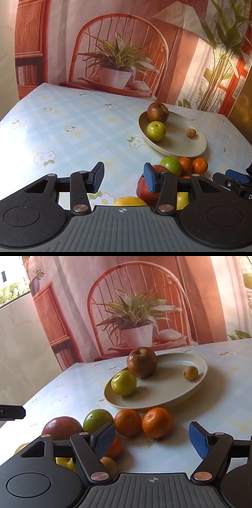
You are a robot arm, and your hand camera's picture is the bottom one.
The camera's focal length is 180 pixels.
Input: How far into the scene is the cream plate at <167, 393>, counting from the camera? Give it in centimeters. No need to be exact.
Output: 30 cm
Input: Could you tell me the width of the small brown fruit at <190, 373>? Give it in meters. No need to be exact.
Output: 0.03 m
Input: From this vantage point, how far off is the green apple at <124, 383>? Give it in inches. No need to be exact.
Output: 12 in
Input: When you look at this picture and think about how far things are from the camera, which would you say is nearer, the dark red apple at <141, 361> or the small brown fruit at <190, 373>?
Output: the small brown fruit
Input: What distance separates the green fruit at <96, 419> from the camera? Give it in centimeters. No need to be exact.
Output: 22 cm
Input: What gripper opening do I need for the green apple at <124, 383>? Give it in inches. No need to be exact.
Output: 2 in
